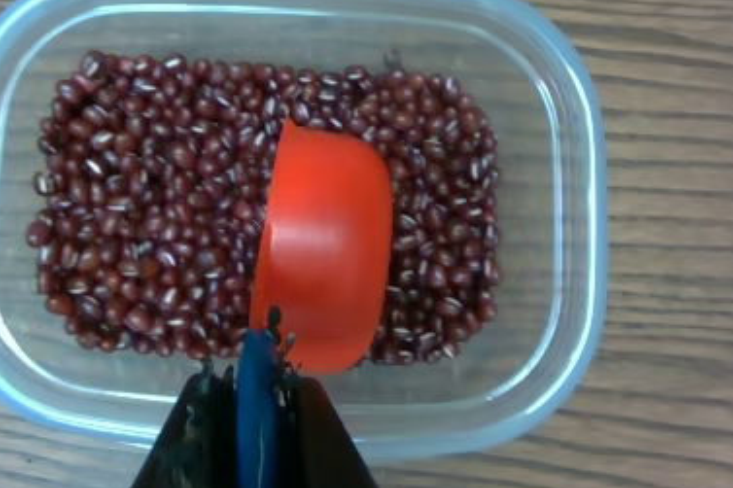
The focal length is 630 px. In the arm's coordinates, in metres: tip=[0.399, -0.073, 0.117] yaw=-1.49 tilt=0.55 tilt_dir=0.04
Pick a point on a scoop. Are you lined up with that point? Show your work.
Scoop: pixel (321, 275)
Spot straight below the gripper: (273, 409)
Offset right in the picture: about 0.011 m
Offset up in the picture: about 0.019 m
Picture right, in the arm's axes = (cos(yaw), sin(yaw)) = (cos(-1.49), sin(-1.49)) = (0.081, -0.997)
Picture up, in the arm's axes = (-sin(yaw), cos(yaw)) = (0.997, 0.081)
Move = offset right * picture right + offset up * picture up = 0.011 * (0.081, -0.997) + 0.019 * (0.997, 0.081) = (0.020, -0.009) m
New position = tip + move = (0.399, -0.073) + (0.020, -0.009) = (0.419, -0.082) m
Length of the move = sqrt(0.020^2 + (-0.009)^2) = 0.022 m
Lined up (within 0.02 m)? 0.022 >= 0.02, so no
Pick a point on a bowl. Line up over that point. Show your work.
Bowl: pixel (304, 14)
Spot straight below the gripper: (273, 409)
Offset right in the picture: about 0.008 m
Offset up in the picture: about 0.085 m
Picture right, in the arm's axes = (cos(yaw), sin(yaw)) = (cos(-1.49), sin(-1.49)) = (0.081, -0.997)
Picture up, in the arm's axes = (-sin(yaw), cos(yaw)) = (0.997, 0.081)
Move = offset right * picture right + offset up * picture up = 0.008 * (0.081, -0.997) + 0.085 * (0.997, 0.081) = (0.085, -0.001) m
New position = tip + move = (0.399, -0.073) + (0.085, -0.001) = (0.484, -0.074) m
Length of the move = sqrt(0.085^2 + (-0.001)^2) = 0.085 m
Lined up already (within 0.02 m)? 0.085 >= 0.02, so no
